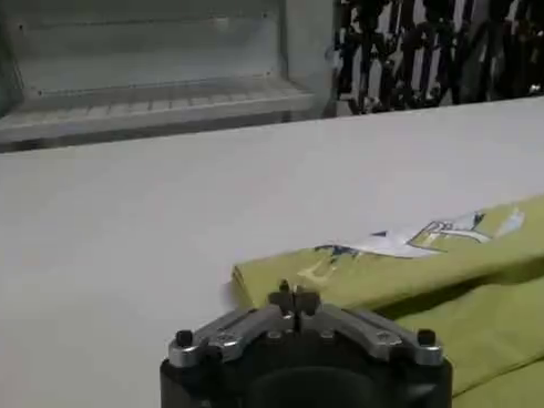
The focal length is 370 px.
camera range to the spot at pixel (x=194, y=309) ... 25.4 cm
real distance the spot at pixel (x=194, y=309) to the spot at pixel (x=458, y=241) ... 21.6 cm
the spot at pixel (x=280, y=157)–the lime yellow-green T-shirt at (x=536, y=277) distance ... 32.3 cm
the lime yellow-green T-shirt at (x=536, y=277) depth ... 26.9 cm
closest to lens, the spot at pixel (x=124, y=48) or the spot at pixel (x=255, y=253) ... the spot at pixel (x=255, y=253)
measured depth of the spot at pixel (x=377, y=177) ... 43.7 cm
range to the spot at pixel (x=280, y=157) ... 50.6 cm
